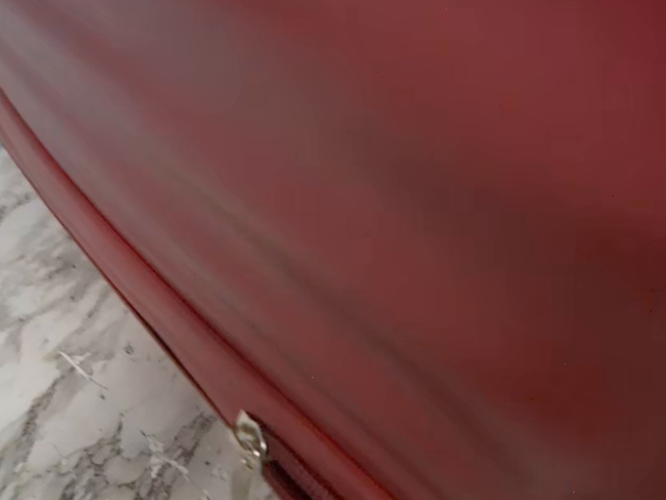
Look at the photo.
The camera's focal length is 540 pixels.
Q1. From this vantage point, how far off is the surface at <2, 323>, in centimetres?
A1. 33.9 cm

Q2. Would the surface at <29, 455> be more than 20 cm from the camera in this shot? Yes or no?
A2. Yes

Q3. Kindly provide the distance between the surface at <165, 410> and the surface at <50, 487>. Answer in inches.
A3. 2.8 in

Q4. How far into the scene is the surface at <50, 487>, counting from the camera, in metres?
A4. 0.263 m

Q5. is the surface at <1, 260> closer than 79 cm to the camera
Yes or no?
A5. Yes

